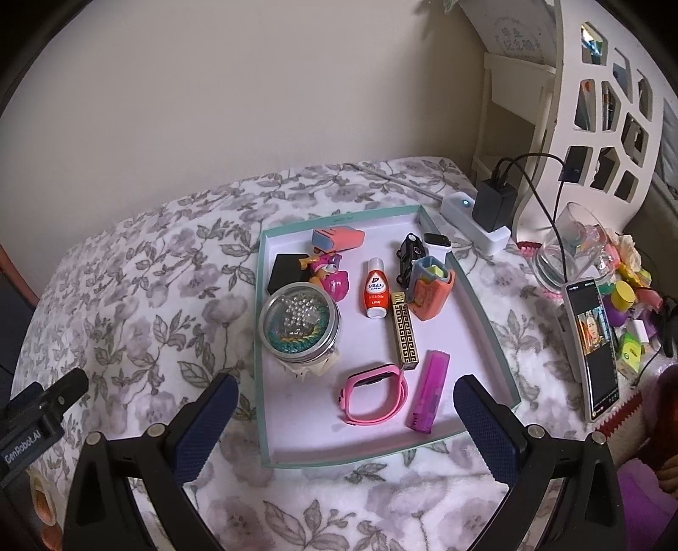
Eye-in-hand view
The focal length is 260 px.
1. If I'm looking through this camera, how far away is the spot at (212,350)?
276mm.
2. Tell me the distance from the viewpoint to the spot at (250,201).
448mm.
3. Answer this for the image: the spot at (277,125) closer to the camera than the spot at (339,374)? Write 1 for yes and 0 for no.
0
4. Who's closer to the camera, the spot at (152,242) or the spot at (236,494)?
The spot at (236,494).
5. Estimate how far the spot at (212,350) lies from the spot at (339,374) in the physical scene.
153mm.
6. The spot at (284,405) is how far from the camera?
232mm.
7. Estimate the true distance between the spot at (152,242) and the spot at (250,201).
218mm.
